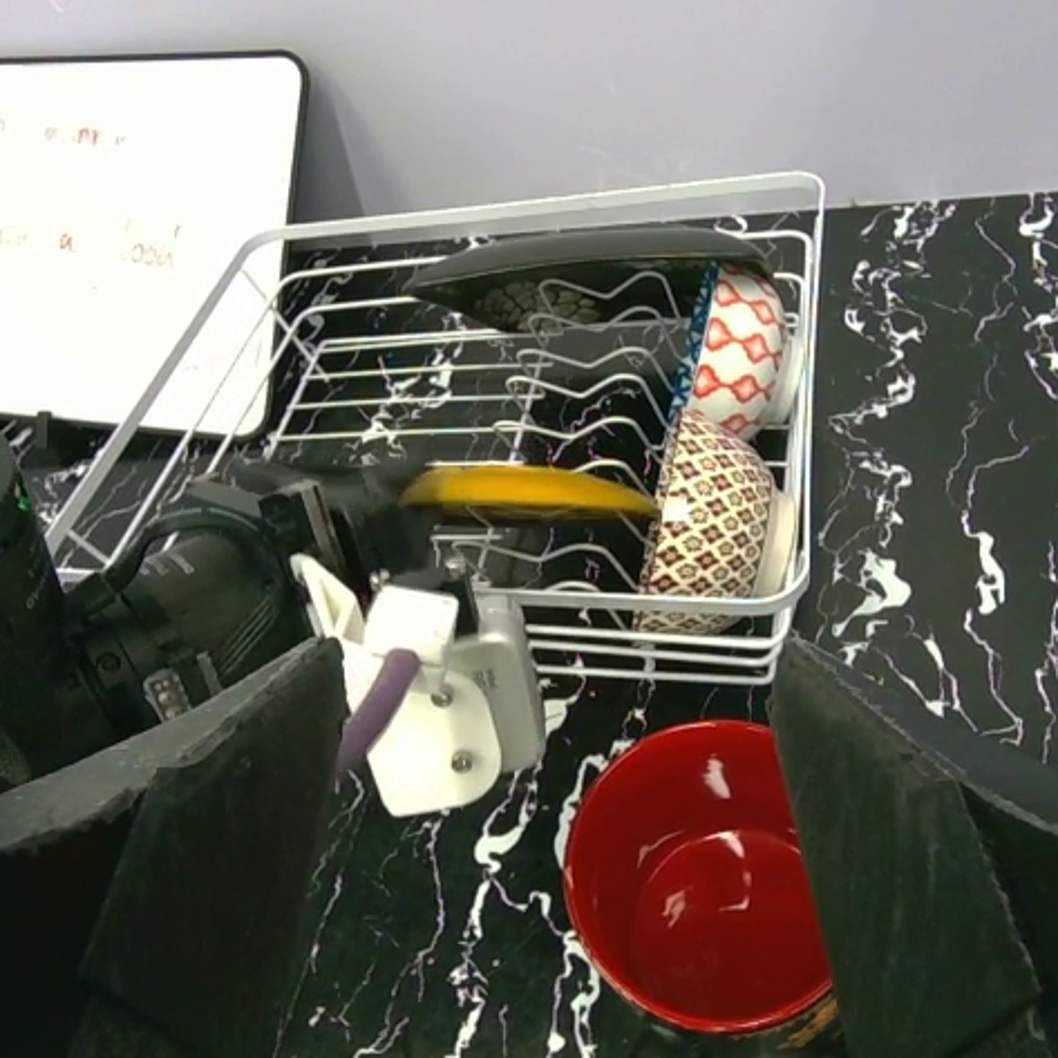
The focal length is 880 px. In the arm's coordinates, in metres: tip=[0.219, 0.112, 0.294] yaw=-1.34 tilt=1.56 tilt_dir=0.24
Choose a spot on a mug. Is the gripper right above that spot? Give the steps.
Mug: pixel (687, 882)
Where the gripper would land: (719, 992)
Offset right in the picture: about -0.009 m
Offset up in the picture: about 0.044 m
Picture right, in the arm's axes = (cos(yaw), sin(yaw)) = (cos(-1.34), sin(-1.34)) = (0.229, -0.973)
Picture up, in the arm's axes = (-sin(yaw), cos(yaw)) = (0.973, 0.229)
Move = offset right * picture right + offset up * picture up = -0.009 * (0.229, -0.973) + 0.044 * (0.973, 0.229) = (0.041, 0.019) m
New position = tip + move = (0.219, 0.112) + (0.041, 0.019) = (0.260, 0.131) m
Distance to move = sqrt(0.041^2 + 0.019^2) = 0.045 m
Lined up (within 0.02 m)? 0.045 >= 0.02, so no
